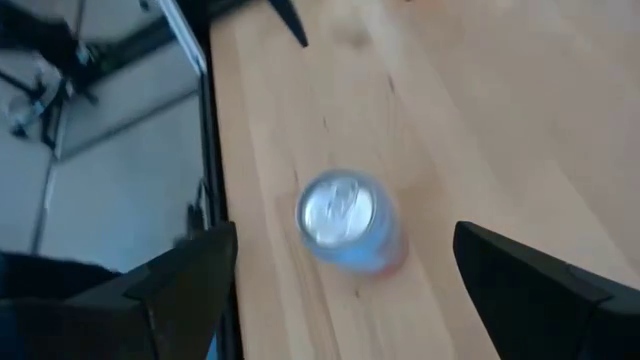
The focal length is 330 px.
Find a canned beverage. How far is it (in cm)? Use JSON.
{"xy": [345, 211], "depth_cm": 20.8}
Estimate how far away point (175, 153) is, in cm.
166.6
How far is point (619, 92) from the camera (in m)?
0.289
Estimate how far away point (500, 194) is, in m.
0.290
